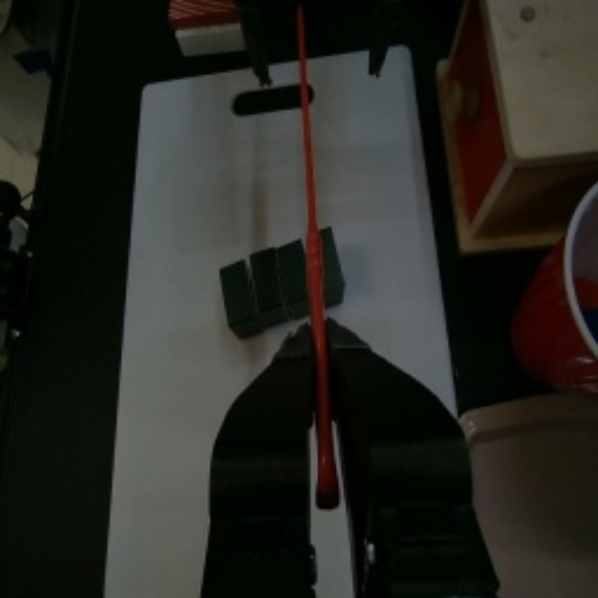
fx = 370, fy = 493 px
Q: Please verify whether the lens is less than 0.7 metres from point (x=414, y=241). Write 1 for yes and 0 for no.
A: 1
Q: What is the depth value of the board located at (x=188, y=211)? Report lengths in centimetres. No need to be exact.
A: Approximately 34 centimetres.
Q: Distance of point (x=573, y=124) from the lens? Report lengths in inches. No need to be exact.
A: Close to 8 inches.
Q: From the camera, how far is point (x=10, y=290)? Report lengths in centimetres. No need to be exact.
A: 32 centimetres.
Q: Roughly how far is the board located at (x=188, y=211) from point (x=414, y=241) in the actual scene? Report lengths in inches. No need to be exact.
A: Around 8 inches.
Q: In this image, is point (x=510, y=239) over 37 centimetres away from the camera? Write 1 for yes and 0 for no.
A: 0
